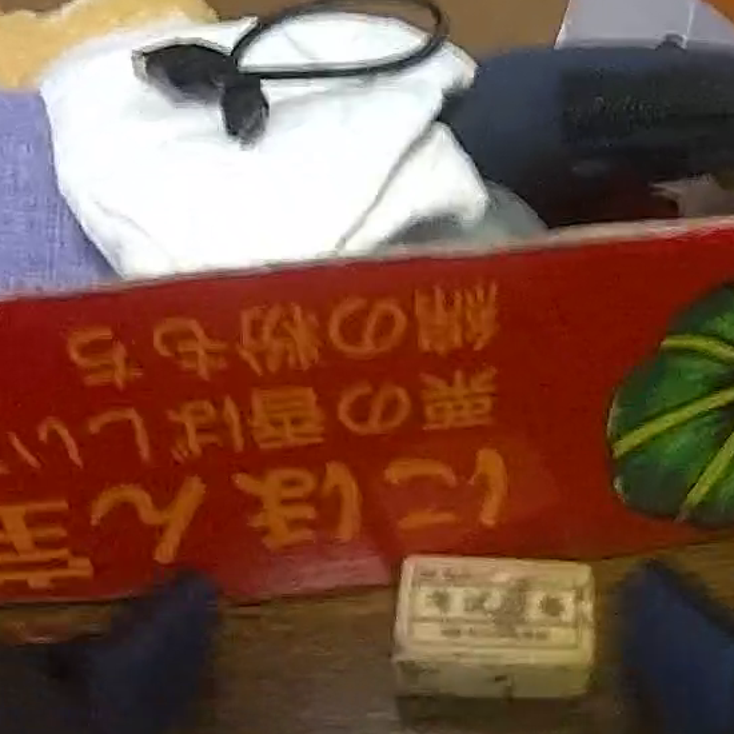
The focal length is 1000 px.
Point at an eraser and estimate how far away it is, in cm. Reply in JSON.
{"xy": [479, 625], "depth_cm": 14.9}
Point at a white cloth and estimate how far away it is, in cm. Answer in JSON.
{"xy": [352, 160], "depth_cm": 15.5}
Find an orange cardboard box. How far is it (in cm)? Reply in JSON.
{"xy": [605, 390], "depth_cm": 14.6}
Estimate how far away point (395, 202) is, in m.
0.150
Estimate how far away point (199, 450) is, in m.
0.140
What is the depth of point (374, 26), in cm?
19.2
